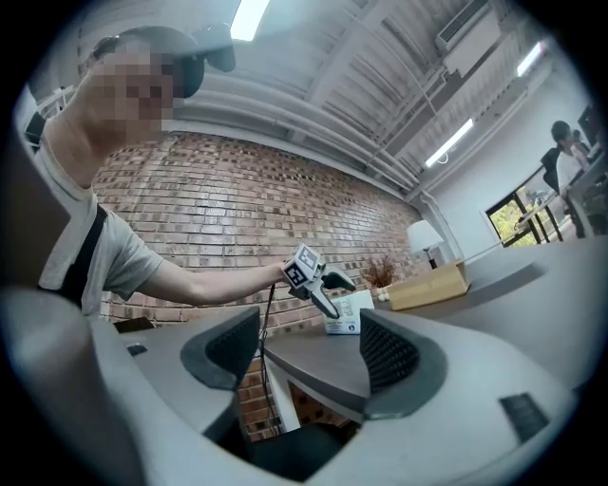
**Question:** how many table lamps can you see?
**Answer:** There's one table lamp.

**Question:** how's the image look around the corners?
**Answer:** Black, fisheye vignetting

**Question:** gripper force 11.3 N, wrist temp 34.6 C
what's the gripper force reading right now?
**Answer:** The gripper force is 11.3 N.

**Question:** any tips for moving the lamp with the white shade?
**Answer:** Hold it by the base or stem rather than the shade, so the shade doesn't get crushed or knocked loose.

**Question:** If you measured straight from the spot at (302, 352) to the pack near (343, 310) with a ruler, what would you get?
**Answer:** 132 millimeters.

